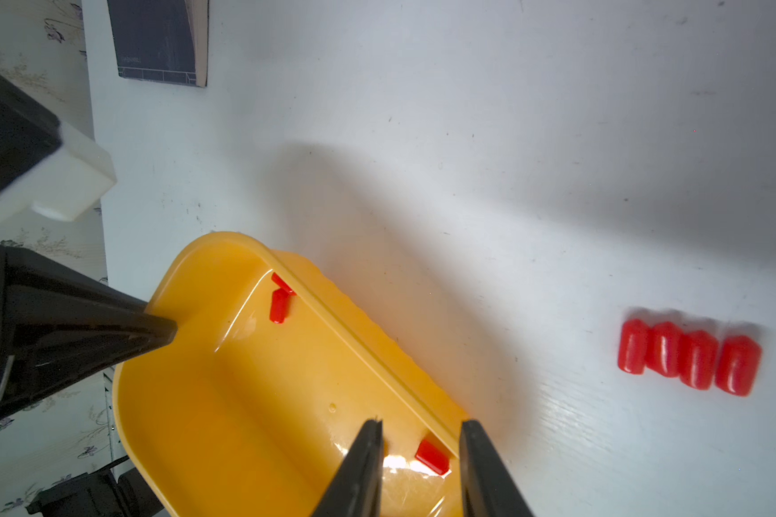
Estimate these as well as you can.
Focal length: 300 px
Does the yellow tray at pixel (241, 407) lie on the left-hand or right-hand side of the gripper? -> left
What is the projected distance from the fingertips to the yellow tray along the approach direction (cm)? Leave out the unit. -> 11
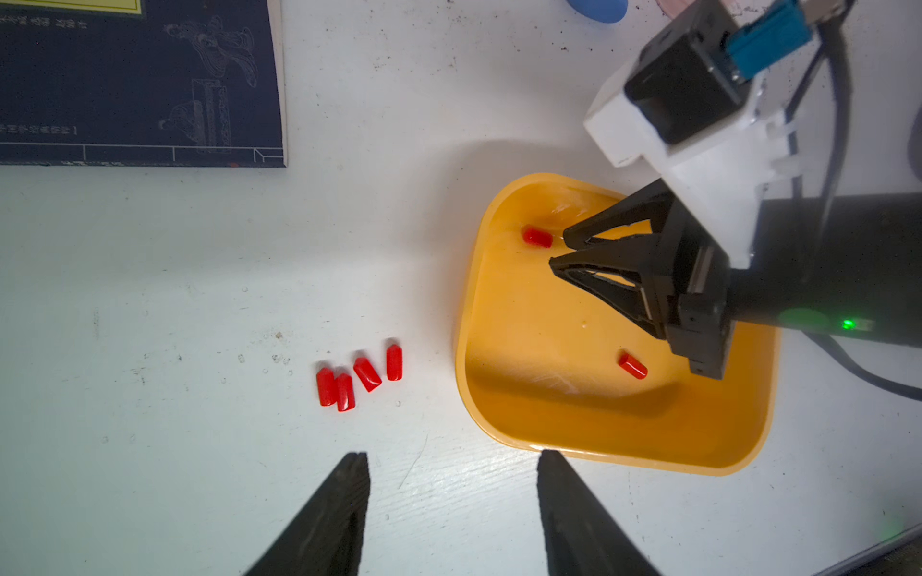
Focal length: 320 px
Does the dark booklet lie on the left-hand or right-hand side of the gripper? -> left
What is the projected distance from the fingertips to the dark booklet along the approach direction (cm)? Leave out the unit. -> 18
